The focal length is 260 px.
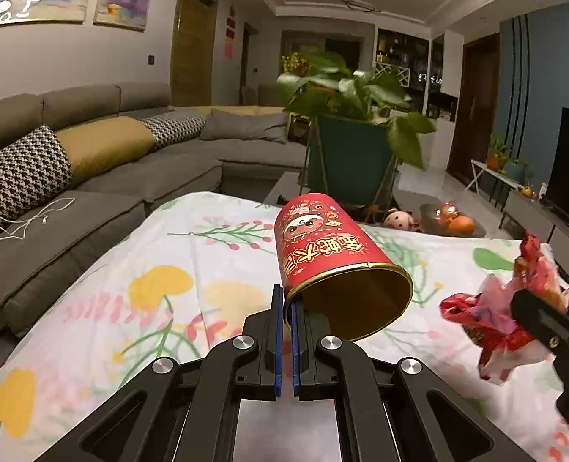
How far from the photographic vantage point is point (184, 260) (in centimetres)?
24.5

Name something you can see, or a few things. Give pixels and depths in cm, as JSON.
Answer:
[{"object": "grey sectional sofa", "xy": [128, 171], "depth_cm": 104.0}, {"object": "potted plant", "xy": [353, 138], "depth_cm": 38.2}, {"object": "floral cloth", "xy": [171, 299], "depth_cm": 19.7}]

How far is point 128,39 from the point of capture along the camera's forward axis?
4.245ft

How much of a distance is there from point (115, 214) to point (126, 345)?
0.664 meters

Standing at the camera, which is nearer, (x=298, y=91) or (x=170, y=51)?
(x=298, y=91)

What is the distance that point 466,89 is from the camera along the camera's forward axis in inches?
107.36

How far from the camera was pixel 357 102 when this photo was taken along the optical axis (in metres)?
0.331

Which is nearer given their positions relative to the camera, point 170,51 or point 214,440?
point 214,440

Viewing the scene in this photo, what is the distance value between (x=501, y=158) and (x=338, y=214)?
106.34 inches

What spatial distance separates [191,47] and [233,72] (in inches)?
48.71

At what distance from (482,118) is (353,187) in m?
3.493

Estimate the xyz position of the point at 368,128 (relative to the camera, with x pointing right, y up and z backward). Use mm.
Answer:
(131, 160, -365)

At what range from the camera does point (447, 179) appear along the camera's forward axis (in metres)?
2.892

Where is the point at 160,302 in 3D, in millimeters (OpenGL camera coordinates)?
(-103, -60, -192)

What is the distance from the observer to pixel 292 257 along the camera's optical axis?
0.114 m

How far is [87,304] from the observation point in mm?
175

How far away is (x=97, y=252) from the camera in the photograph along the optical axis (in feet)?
1.930

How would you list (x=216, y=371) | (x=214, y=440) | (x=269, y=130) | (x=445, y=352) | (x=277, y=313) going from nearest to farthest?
(x=214, y=440) < (x=216, y=371) < (x=277, y=313) < (x=445, y=352) < (x=269, y=130)
